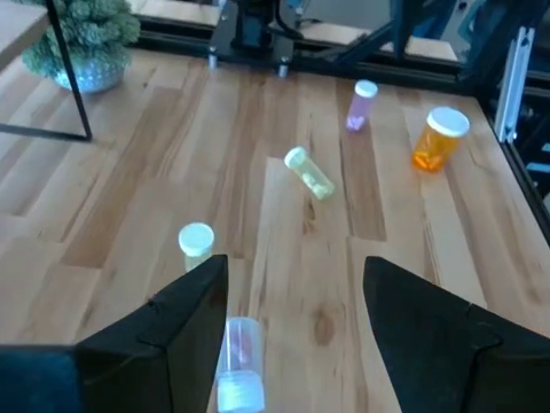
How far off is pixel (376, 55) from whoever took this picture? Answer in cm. around 59.5 cm
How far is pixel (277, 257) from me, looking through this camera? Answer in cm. around 35.6 cm
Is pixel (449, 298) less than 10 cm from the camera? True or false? true
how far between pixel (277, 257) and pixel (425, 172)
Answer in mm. around 229 mm
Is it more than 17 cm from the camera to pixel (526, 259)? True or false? true
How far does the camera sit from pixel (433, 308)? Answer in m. around 0.074 m
